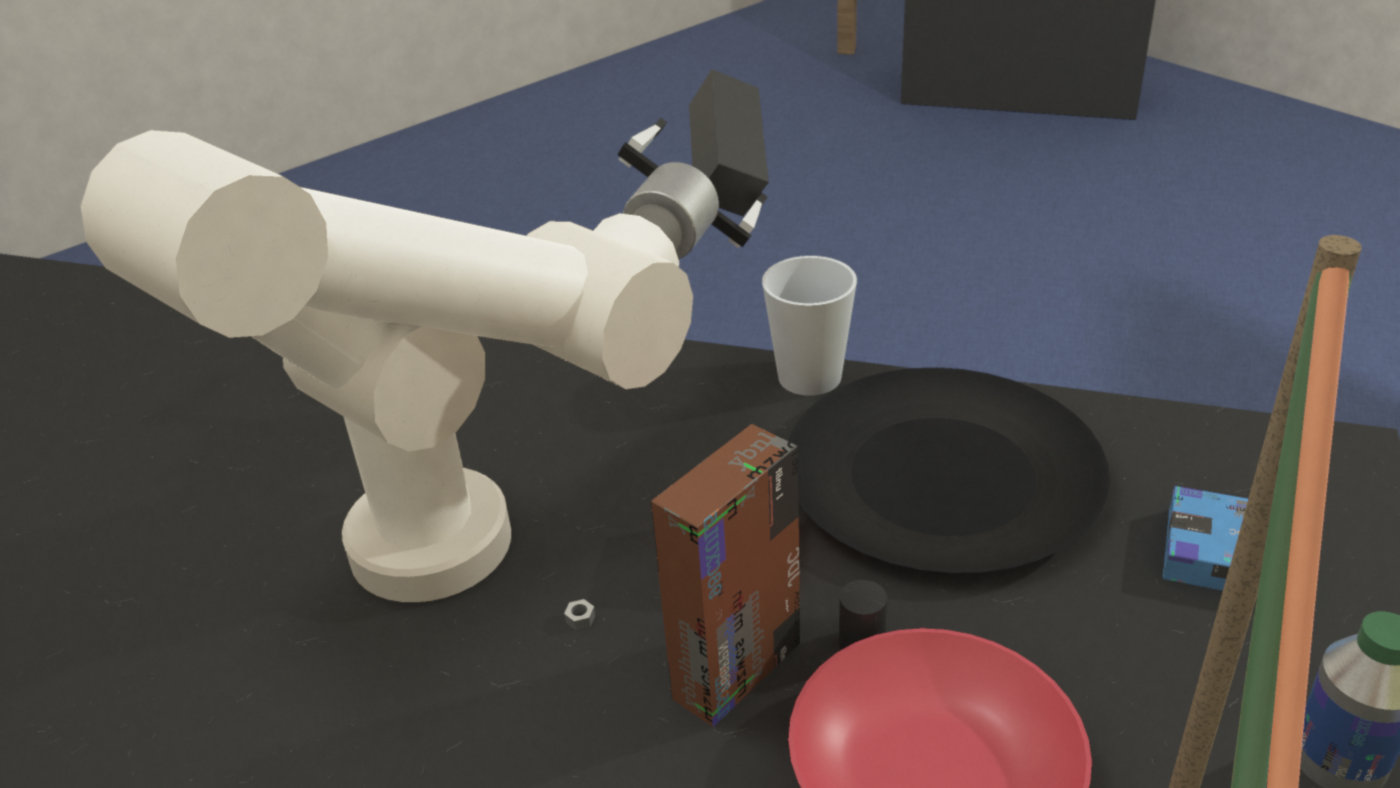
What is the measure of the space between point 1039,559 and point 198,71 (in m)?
3.064

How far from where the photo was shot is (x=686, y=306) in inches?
36.30

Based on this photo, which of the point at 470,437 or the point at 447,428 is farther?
the point at 470,437

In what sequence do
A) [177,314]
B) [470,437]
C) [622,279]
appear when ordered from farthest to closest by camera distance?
[177,314] → [470,437] → [622,279]

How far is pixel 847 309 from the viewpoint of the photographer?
107.6cm

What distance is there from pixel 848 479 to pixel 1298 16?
3162 mm

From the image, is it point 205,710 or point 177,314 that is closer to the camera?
point 205,710

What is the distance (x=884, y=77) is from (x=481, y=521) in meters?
3.244

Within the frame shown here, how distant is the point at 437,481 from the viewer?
91.5 centimetres

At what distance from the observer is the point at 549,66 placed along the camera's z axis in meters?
4.060

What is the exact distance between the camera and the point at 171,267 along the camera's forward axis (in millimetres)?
677

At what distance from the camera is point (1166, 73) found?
150.28 inches

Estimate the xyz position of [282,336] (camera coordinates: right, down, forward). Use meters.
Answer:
(-0.262, -0.036, 0.776)

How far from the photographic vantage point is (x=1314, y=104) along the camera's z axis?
3582 millimetres

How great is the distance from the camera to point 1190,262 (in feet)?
9.616

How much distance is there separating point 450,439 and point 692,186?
28.4cm

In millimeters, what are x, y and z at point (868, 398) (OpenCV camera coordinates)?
(149, 4, 1093)
